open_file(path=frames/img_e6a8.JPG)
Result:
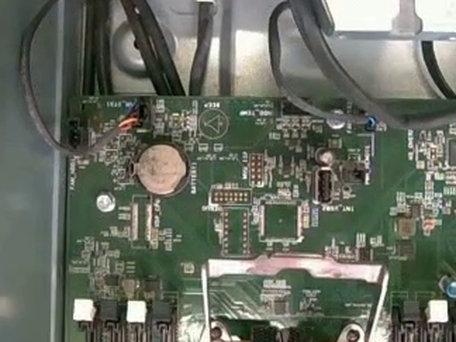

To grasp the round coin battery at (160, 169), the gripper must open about 2.0 cm.
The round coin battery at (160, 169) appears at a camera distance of 22.4 cm.
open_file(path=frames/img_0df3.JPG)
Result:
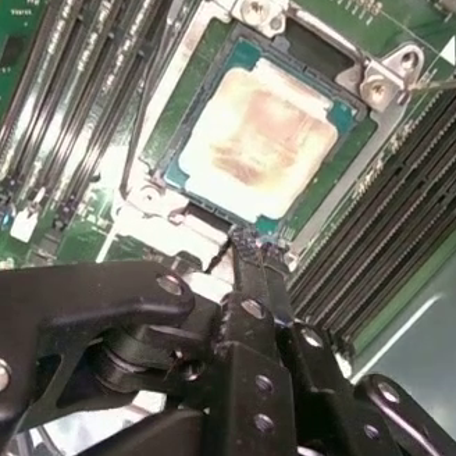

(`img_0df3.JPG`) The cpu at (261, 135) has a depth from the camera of 18.1 cm.
